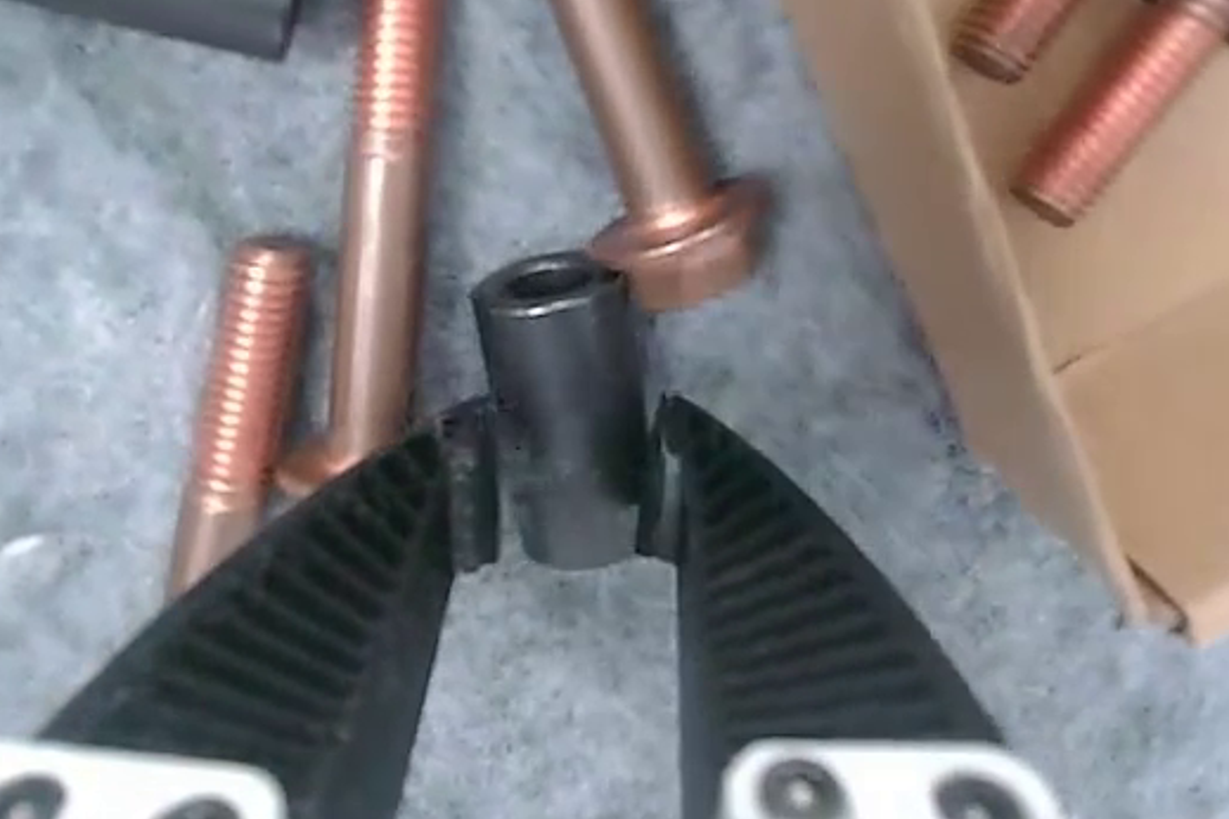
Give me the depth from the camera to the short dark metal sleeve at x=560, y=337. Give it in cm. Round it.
11 centimetres
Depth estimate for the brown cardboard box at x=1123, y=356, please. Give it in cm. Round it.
15 centimetres
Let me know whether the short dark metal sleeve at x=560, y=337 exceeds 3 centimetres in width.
nope
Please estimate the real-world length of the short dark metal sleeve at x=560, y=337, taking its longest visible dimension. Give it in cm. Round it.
4 centimetres
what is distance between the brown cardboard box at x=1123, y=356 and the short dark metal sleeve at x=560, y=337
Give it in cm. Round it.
8 centimetres
